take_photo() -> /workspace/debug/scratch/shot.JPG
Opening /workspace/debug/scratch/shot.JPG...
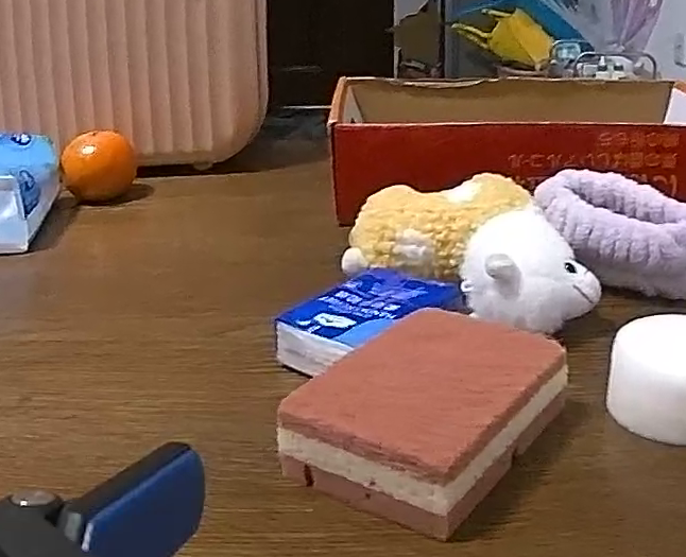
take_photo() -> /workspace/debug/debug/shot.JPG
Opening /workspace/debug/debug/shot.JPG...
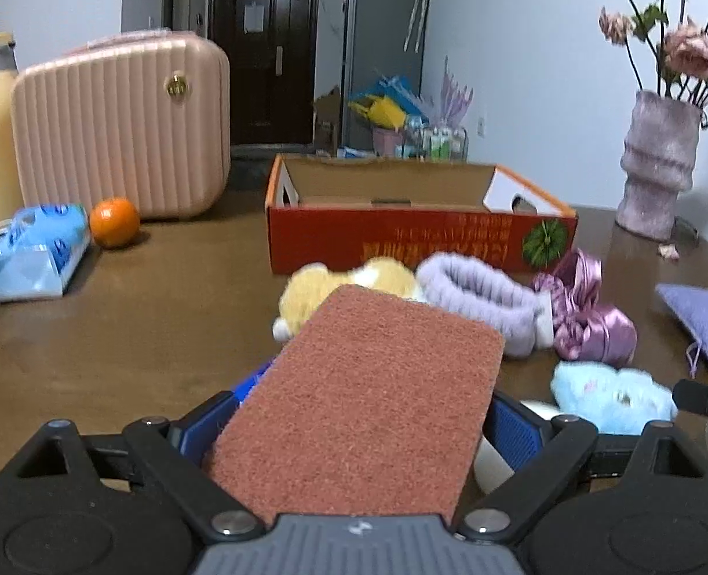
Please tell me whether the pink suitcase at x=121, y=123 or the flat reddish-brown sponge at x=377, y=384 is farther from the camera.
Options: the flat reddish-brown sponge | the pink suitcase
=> the pink suitcase
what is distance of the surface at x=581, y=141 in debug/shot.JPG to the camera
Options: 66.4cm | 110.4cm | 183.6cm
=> 110.4cm
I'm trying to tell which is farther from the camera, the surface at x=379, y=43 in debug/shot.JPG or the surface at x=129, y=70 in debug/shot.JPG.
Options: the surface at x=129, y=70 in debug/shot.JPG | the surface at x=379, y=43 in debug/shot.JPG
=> the surface at x=379, y=43 in debug/shot.JPG
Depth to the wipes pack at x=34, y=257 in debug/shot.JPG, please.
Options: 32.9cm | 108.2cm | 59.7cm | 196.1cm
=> 32.9cm
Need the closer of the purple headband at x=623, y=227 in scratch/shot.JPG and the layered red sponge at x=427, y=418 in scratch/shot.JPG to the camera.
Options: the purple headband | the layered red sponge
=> the layered red sponge
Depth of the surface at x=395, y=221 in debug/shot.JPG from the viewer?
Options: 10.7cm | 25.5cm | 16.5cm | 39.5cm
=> 39.5cm
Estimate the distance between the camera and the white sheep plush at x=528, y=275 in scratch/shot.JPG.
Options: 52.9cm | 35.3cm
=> 35.3cm
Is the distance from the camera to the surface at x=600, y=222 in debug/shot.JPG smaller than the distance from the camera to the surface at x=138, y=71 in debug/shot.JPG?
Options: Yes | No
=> No
